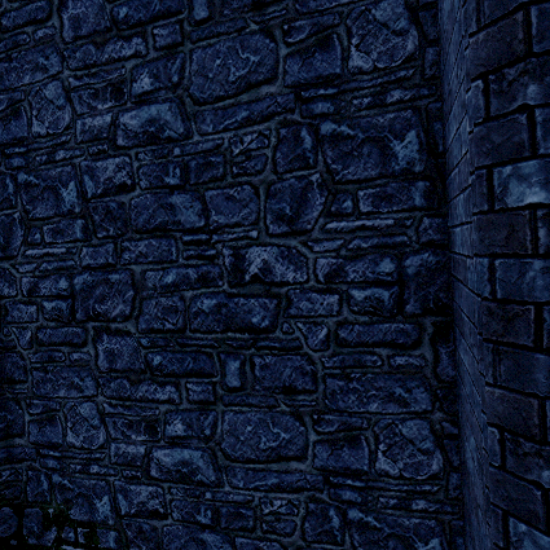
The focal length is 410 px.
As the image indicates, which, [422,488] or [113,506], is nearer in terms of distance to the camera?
[422,488]

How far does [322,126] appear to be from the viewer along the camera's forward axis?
3.61 m

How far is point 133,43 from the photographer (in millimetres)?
4111

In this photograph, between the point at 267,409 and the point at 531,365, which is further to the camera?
the point at 267,409

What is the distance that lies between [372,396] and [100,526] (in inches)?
139

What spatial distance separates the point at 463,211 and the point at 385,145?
1.28 metres

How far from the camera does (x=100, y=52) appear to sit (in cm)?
424

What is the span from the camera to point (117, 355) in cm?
448

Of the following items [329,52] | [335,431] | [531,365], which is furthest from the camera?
[335,431]

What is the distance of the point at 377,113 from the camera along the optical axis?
3468 millimetres

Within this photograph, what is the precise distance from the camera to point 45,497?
4953mm

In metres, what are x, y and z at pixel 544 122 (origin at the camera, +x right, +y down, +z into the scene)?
(1.01, -0.58, 1.56)

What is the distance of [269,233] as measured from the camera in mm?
3839

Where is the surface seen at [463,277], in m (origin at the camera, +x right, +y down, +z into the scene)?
(1.18, 0.02, 2.58)

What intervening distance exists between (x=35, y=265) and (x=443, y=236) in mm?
4325

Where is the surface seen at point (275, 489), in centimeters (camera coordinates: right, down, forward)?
(0, 209, 404)

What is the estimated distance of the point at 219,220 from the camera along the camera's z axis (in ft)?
13.1

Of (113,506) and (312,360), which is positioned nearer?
(312,360)

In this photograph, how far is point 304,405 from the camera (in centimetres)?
387

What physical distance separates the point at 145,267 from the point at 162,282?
250 millimetres

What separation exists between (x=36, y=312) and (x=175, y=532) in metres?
2.88

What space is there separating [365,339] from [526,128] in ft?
7.74

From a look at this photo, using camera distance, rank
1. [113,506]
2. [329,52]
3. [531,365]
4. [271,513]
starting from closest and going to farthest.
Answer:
[531,365] → [329,52] → [271,513] → [113,506]
